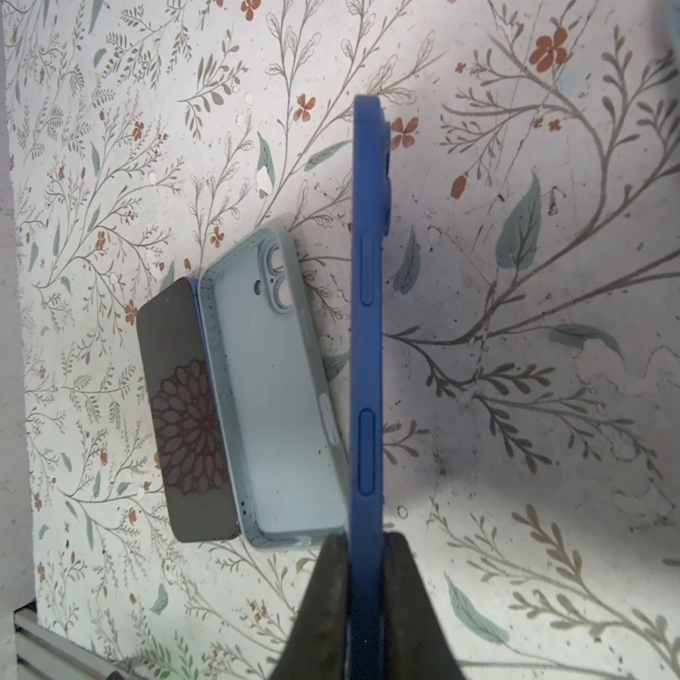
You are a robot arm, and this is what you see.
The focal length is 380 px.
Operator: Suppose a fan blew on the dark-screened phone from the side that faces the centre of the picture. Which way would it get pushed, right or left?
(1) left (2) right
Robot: (1)
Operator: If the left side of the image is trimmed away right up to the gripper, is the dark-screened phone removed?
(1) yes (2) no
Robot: (1)
